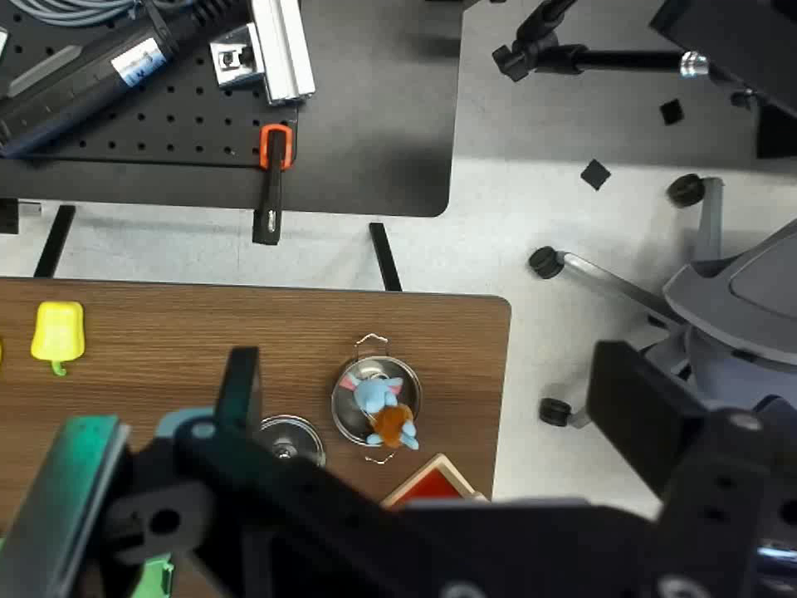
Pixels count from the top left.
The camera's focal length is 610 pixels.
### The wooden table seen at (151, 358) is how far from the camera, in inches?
approx. 25.2 inches

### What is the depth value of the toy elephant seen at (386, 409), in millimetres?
approx. 661 millimetres

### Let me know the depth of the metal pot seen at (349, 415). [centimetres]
approx. 68.0 centimetres

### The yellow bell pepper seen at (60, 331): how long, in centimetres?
approx. 7.6 centimetres

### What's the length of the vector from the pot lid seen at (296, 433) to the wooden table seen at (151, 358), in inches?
approx. 6.9 inches

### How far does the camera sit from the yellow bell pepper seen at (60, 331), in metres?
approx. 0.605 metres

